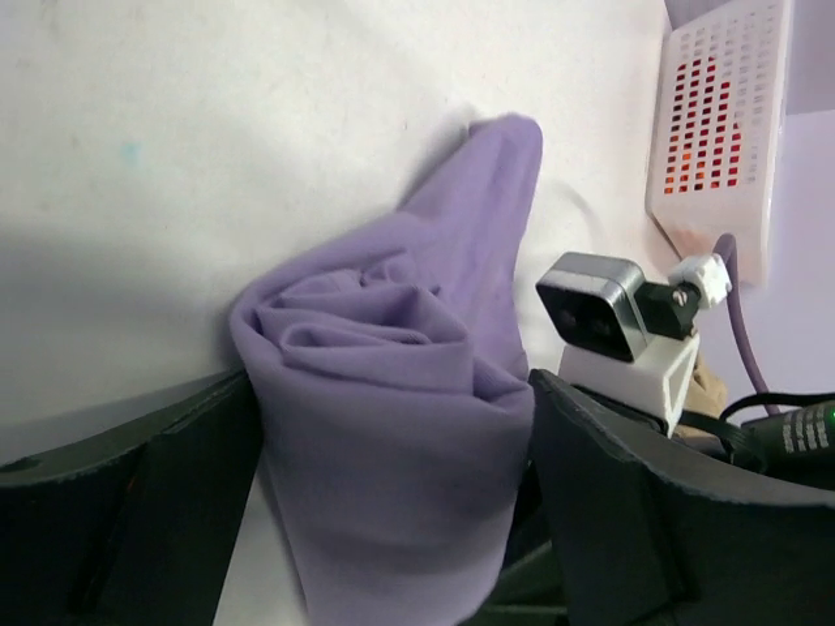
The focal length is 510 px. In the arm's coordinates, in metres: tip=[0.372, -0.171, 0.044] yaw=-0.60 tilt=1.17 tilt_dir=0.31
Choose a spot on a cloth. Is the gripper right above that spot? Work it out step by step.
Cloth: at (379, 342)
Going straight down, the gripper lands at: (395, 377)
Offset right in the image ≈ -0.010 m
Offset up in the image ≈ 0.011 m
Image right, in the arm's axes = (cos(yaw), sin(yaw)) = (cos(-0.60), sin(-0.60)) = (0.825, -0.565)
Image up, in the arm's axes = (-sin(yaw), cos(yaw)) = (0.565, 0.825)
Move = offset right × image right + offset up × image up = -0.010 × (0.825, -0.565) + 0.011 × (0.565, 0.825) = (-0.002, 0.015) m
New position = tip + move = (0.372, -0.171) + (-0.002, 0.015) = (0.370, -0.156) m
Length of the move = √((-0.002)² + 0.015²) = 0.015 m
Lined up (within 0.02 m)? 0.015 < 0.02, so yes
